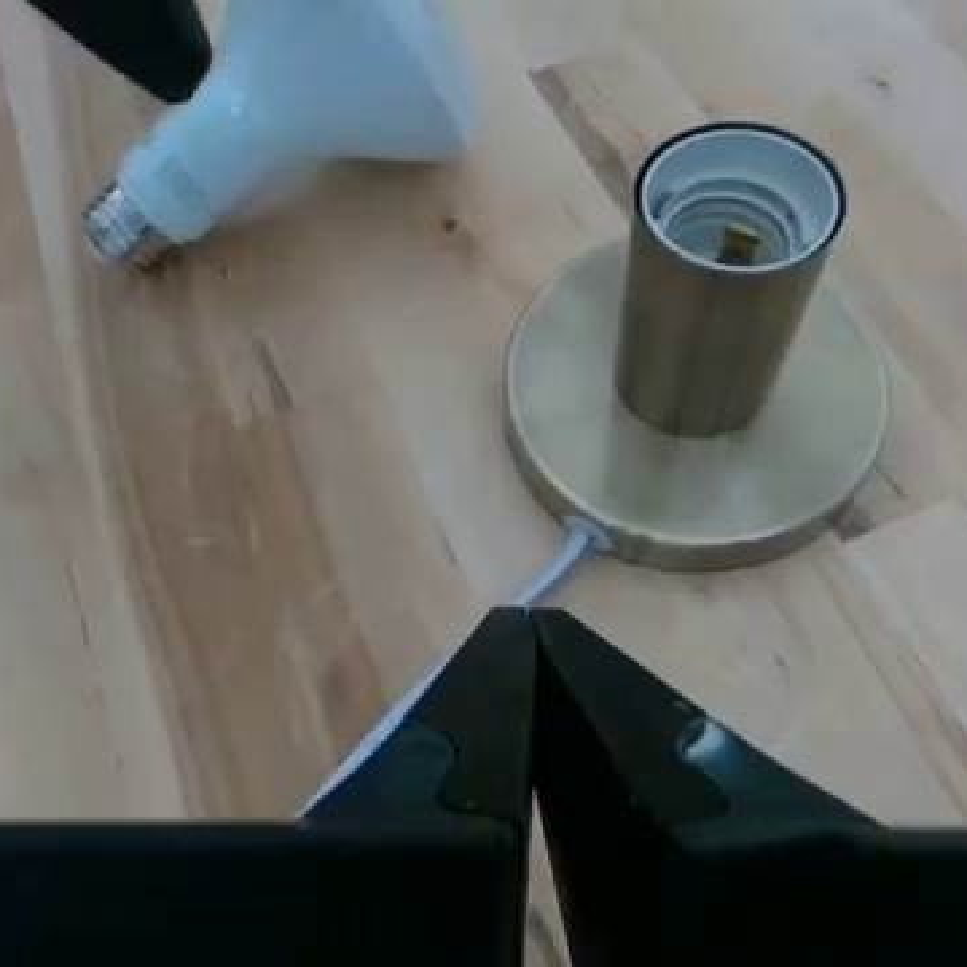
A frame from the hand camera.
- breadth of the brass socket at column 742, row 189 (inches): 1.5
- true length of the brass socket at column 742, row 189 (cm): 7.0
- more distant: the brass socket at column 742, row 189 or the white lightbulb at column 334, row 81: white lightbulb
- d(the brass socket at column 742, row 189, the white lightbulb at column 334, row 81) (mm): 119
